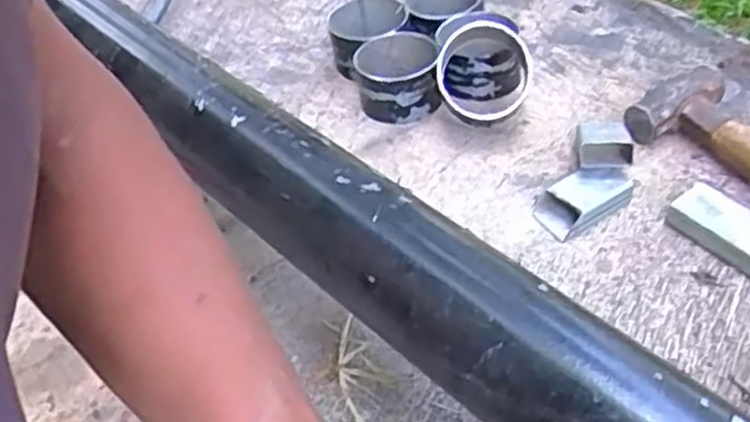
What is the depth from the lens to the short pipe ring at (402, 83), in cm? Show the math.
Edges: (397, 31), (397, 125)
Physical span across the view ≈ 8.1 cm
Span in pixels = 125 - 31 = 94 px
Focal length ≈ 760 px
Depth = focal length · physical span / span in pixels = 760 · 8.1 / 94 = 65.5 cm
